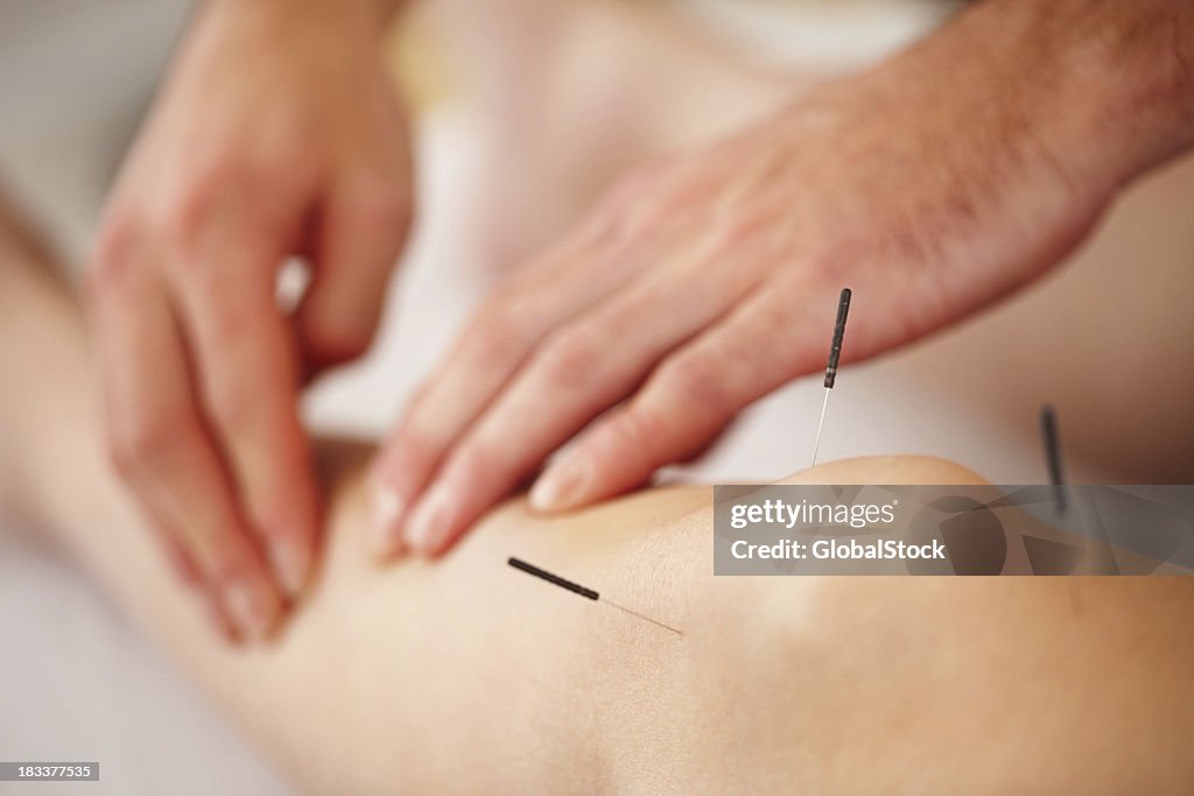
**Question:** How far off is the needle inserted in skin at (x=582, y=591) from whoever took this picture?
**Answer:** 30.1 centimeters, roughly.

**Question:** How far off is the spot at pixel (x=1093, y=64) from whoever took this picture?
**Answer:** 32.5 centimeters, roughly.

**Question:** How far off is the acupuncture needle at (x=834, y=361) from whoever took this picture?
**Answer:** 29.3 centimeters, roughly.

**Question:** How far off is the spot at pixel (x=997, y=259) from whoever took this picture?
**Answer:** 32.3 centimeters, roughly.

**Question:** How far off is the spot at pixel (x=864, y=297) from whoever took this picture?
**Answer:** 32.2 centimeters, roughly.

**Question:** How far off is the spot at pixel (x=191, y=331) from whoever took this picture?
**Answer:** 40.0 centimeters, roughly.

